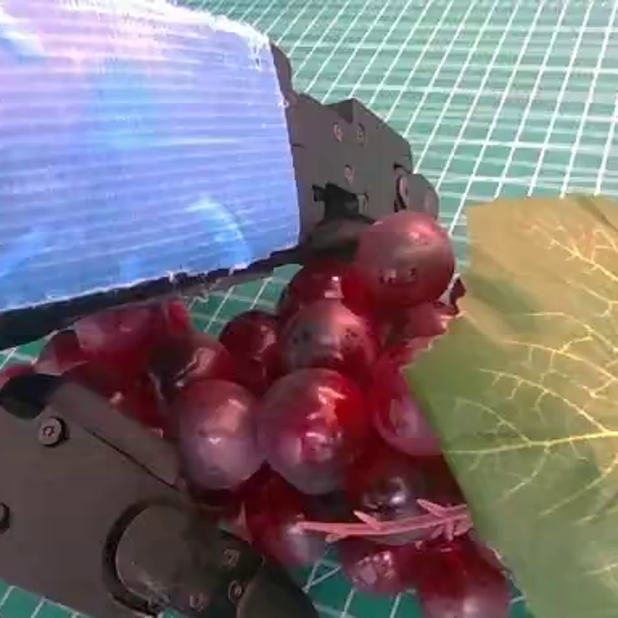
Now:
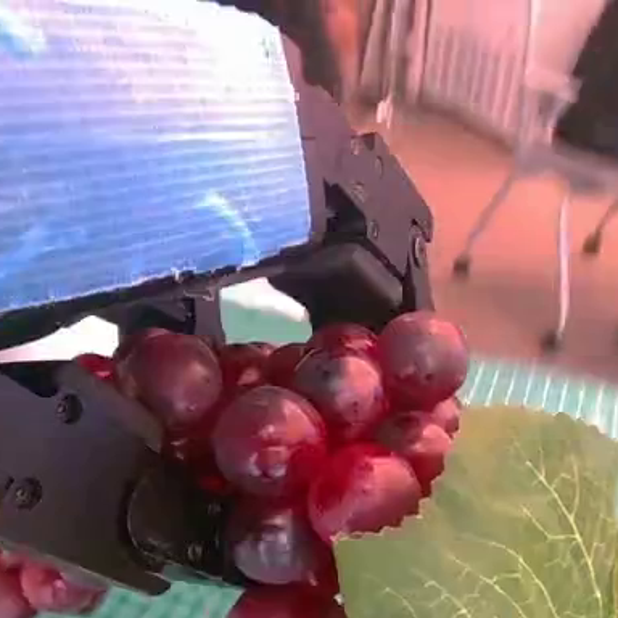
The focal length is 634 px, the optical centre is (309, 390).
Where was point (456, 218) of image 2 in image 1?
out of view
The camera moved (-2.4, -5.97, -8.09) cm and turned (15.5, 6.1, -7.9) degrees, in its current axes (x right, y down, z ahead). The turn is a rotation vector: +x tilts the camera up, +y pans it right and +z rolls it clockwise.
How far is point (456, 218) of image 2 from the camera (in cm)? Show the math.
In image 1: out of view, so can't triangulate
Depth: about 216.6 cm
